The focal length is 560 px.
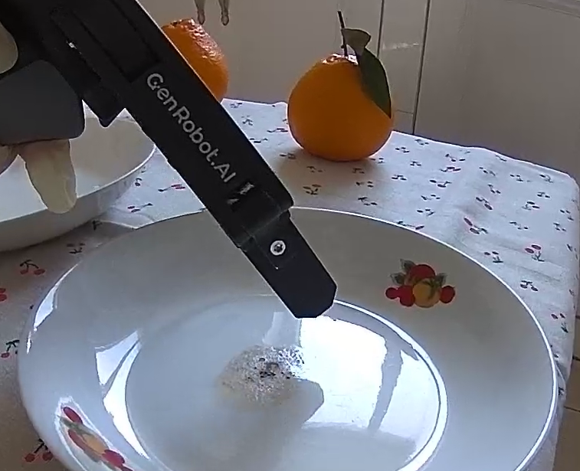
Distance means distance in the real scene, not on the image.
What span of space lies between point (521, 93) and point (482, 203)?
2.331ft

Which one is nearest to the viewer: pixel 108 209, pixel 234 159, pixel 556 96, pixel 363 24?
pixel 234 159

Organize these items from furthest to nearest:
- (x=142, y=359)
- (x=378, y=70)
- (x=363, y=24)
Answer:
(x=363, y=24), (x=378, y=70), (x=142, y=359)

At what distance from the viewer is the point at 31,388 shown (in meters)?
0.137

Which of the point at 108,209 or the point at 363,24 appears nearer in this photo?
the point at 108,209

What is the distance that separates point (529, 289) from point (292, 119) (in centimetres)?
22.8

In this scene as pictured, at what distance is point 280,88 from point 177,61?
1.099m

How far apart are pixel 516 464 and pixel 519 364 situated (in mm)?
52

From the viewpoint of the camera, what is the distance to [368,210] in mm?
361

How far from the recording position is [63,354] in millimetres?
167

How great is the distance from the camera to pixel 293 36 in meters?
1.145

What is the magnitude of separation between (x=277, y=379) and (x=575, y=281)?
21.6 centimetres

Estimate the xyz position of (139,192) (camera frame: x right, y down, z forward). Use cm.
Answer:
(-9.8, -3.0, 36.7)

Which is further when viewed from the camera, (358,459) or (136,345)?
(136,345)

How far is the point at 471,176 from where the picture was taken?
0.424 meters

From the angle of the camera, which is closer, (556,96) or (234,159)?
(234,159)

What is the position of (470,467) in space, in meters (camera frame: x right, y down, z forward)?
(0.048, 0.059, 0.135)

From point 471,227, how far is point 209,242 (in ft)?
0.630

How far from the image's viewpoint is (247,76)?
1.229m

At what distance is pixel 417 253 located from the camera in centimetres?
24.5

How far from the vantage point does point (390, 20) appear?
1.039m

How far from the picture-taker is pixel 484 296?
0.691 feet

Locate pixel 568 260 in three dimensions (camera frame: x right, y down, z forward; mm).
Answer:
(171, 9, 325)
